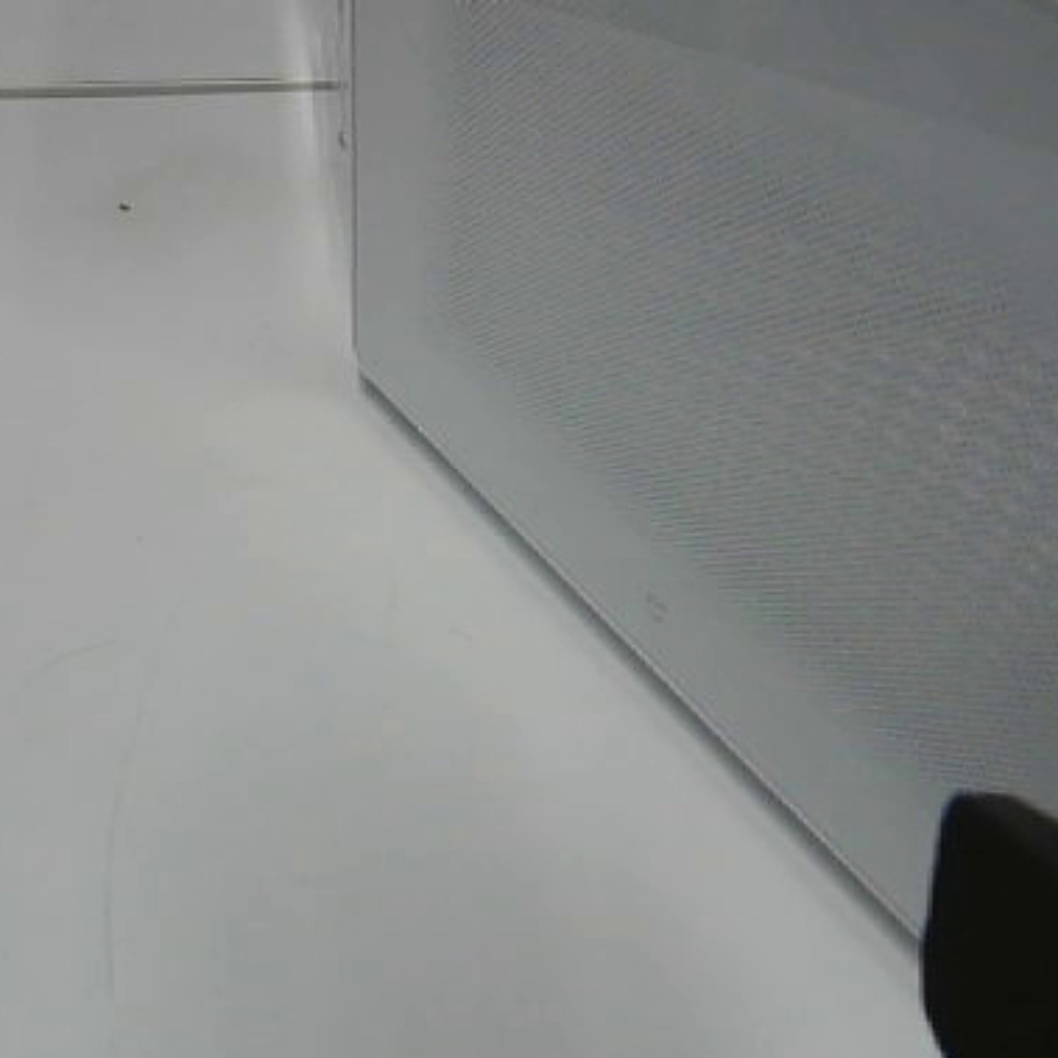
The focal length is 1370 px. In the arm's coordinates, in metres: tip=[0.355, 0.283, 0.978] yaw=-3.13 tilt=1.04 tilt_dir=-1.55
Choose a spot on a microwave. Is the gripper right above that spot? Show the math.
Microwave: at (875, 450)
Spot straight below the gripper: below the picture
Gap right in the picture ≈ 0.109 m
Gap up in the picture ≈ 0.186 m
Picture right, in the arm's axes = (cos(yaw), sin(yaw)) = (cos(-3.13), sin(-3.13)) = (-1.000, -0.012)
Picture up, in the arm's axes = (-sin(yaw), cos(yaw)) = (0.012, -1.000)
Move = gap right × picture right + gap up × picture up = 0.109 × (-1.000, -0.012) + 0.186 × (0.012, -1.000) = (-0.107, -0.187) m
Goal = tip + move = (0.355, 0.283) + (-0.107, -0.187) = (0.248, 0.096) m
Distance to move = √((-0.107)² + (-0.187)²) = 0.215 m
Lined up (within 0.02 m)? 0.215 ≥ 0.02, so no
